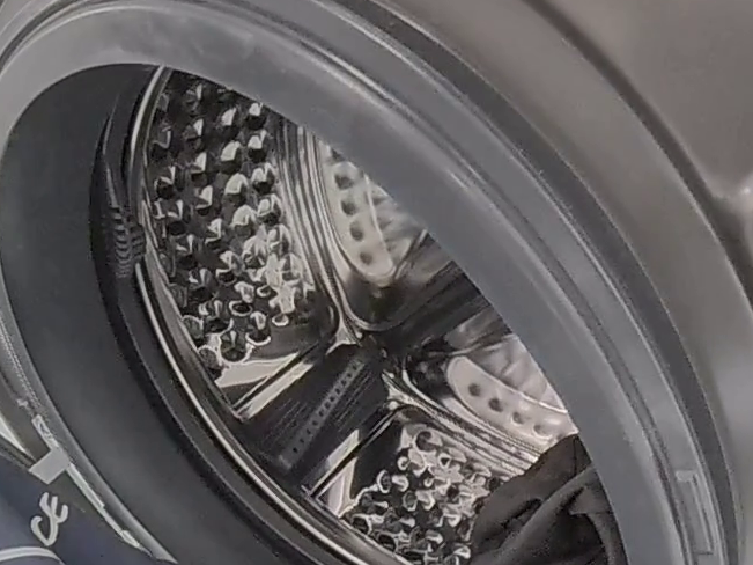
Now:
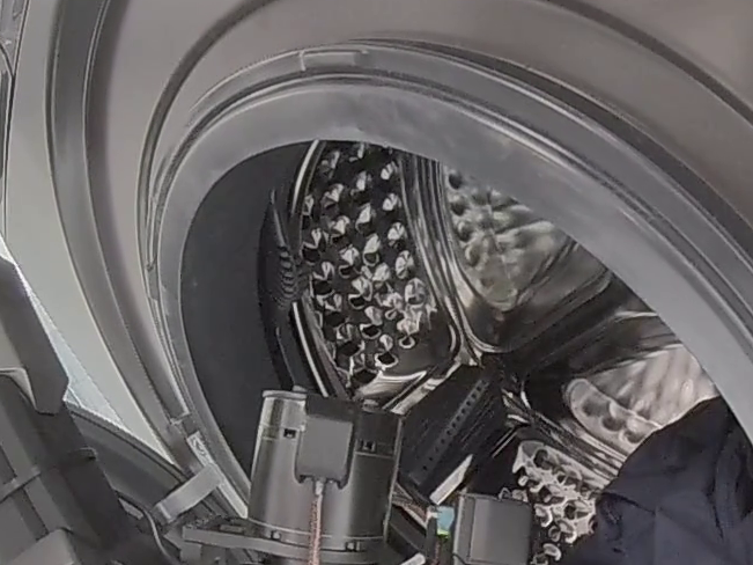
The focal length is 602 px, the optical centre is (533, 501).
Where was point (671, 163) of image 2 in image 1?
[423, 42]
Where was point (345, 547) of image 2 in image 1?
moved
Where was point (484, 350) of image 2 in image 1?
[362, 328]
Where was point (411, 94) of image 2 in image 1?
[168, 2]
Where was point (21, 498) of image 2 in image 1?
moved
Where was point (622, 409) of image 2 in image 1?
[509, 389]
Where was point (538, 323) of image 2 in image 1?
[417, 298]
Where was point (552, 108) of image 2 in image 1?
out of view
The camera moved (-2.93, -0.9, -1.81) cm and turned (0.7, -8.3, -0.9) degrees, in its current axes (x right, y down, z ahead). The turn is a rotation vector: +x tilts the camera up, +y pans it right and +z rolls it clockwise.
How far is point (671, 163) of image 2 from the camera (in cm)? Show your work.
In image 1: (423, 42)
Lens distortion: too large to triangulate
Depth by eye ≈ 9.8 cm
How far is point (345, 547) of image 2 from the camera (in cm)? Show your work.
In image 1: it moved, so can't triangulate
Depth by eye ≈ 19.2 cm
